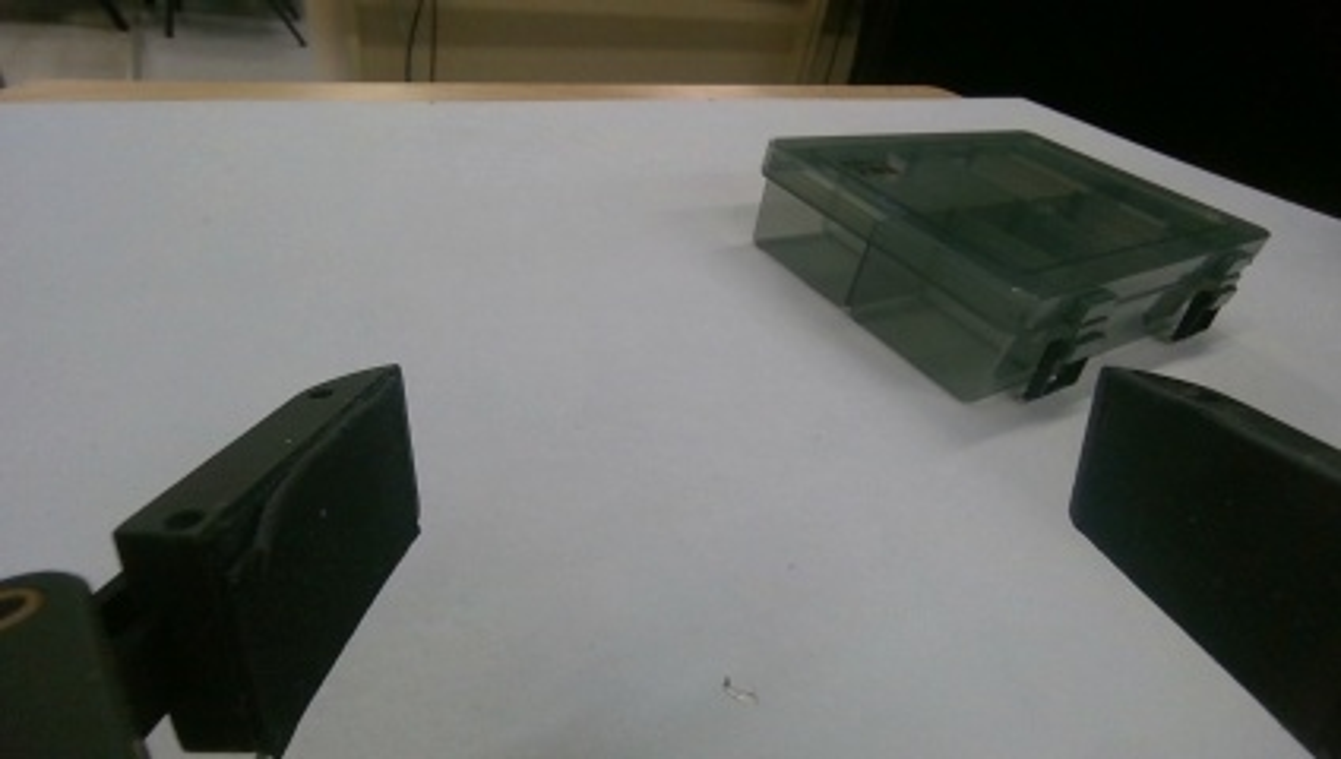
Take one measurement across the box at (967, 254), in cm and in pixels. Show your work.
True size ~ 20.6 cm
Endpoints: (763, 170), (1176, 340)
Size in pixels = sqrt((1176 - 763)**2 + (340 - 170)**2) = 447 px
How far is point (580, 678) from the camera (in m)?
0.138
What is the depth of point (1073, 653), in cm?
16.4
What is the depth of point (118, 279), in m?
0.211
